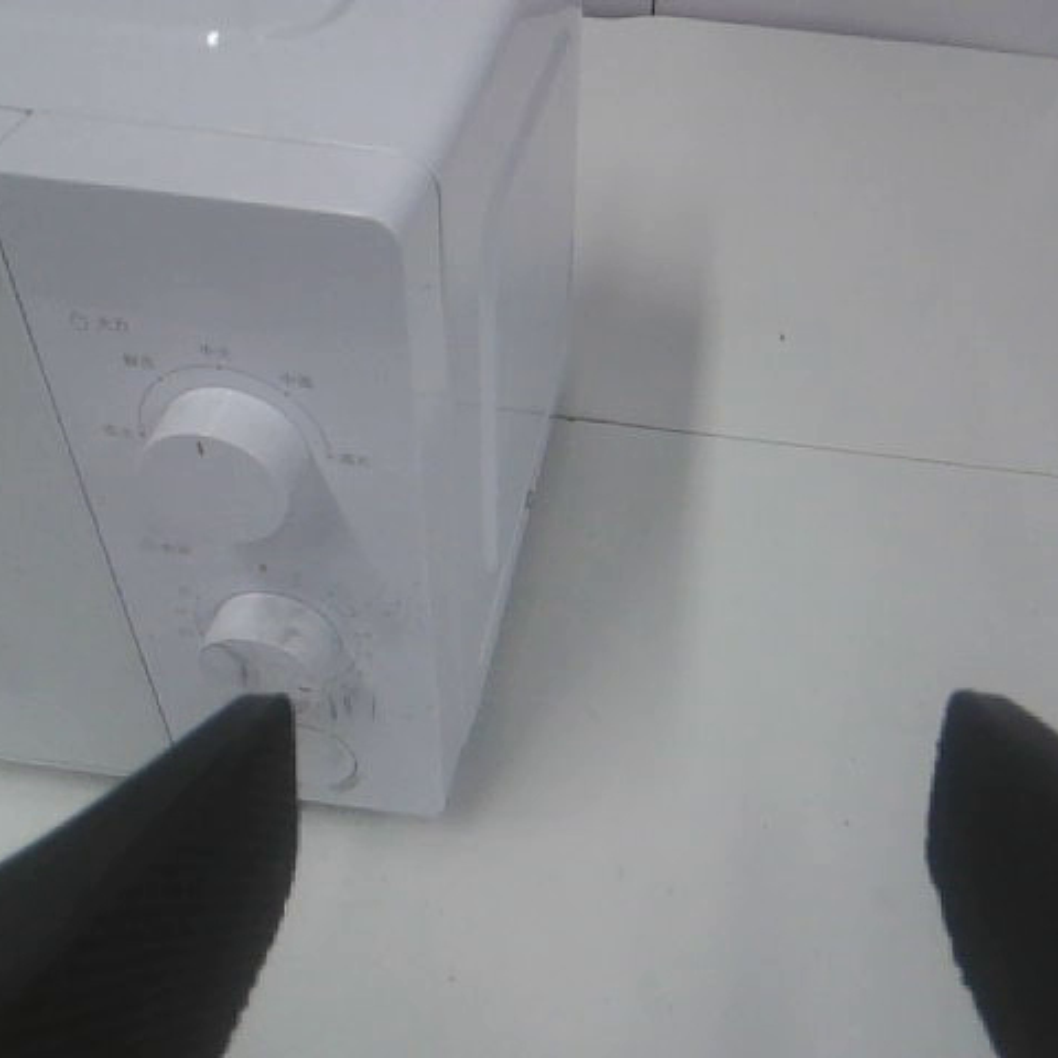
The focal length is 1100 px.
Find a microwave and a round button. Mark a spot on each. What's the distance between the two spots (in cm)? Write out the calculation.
Microwave: pixel (245, 247), depth ≈ 24.2 cm
Round button: pixel (225, 461), depth ≈ 26.0 cm
Difference across the image ≈ 4.8 cm
Depth difference = 26.0 − 24.2 = 1.8 cm
Straight-line distance = √(difference across the image² + depth difference²) = √(4.8² + 1.8²) = 5.1 cm
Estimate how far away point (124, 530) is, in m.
0.304
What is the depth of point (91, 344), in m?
0.263
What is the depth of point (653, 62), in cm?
95.1
